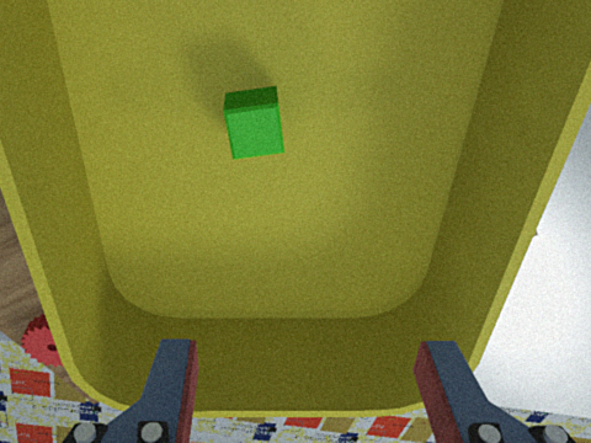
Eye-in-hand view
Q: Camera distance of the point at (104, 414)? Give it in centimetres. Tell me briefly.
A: Around 142.0 cm.
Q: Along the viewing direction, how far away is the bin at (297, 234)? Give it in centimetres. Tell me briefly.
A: Estimated at 28.4 cm.
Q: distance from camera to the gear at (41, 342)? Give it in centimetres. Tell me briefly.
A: That's 30.9 cm.
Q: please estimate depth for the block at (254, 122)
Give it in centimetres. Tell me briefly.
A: The depth is 21.4 cm.
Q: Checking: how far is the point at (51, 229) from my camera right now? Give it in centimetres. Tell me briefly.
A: The point at (51, 229) sits about 20.5 cm away.
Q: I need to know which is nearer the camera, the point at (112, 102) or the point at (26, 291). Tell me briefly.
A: The closer one is the point at (112, 102).
